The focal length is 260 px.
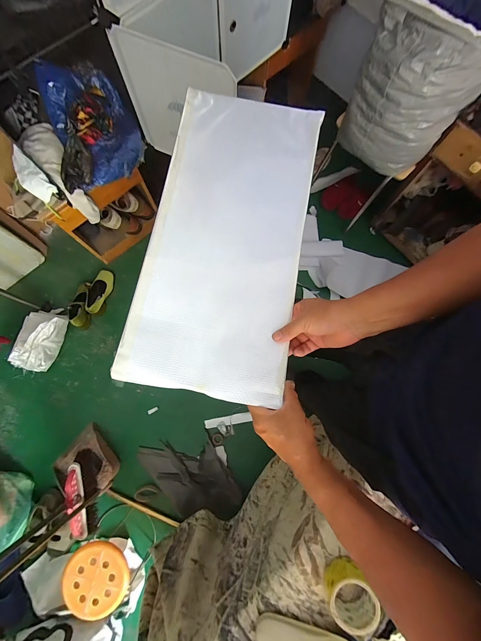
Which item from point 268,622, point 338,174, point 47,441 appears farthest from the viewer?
point 338,174

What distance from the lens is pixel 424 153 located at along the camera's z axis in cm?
98.0

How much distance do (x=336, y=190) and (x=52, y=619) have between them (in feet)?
7.68

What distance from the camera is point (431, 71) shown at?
2.454 feet

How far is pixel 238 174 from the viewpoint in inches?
21.40

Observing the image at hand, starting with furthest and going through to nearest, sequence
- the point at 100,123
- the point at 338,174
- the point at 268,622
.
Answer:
the point at 338,174 → the point at 100,123 → the point at 268,622

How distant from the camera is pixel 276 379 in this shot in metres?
0.42

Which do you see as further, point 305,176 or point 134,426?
point 134,426

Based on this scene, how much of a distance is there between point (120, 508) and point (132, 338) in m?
1.19

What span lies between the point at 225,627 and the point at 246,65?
181.8cm

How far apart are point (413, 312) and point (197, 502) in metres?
1.30

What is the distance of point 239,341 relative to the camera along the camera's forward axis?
0.44 m

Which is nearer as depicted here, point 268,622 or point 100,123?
point 268,622

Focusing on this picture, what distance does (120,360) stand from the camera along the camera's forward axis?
0.42 m

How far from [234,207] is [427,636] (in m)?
0.62

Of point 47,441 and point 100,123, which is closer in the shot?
point 100,123

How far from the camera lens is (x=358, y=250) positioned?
144.9cm

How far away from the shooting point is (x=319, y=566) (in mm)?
565

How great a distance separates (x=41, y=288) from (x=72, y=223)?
2.095 ft

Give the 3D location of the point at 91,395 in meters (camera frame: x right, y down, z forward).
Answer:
(-0.764, 0.388, 1.323)

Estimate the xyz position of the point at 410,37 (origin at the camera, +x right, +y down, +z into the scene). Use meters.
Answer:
(0.487, -0.812, 0.738)

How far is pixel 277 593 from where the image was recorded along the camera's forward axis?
559 millimetres

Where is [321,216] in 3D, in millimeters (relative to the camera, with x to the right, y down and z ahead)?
(475, -609, 1503)
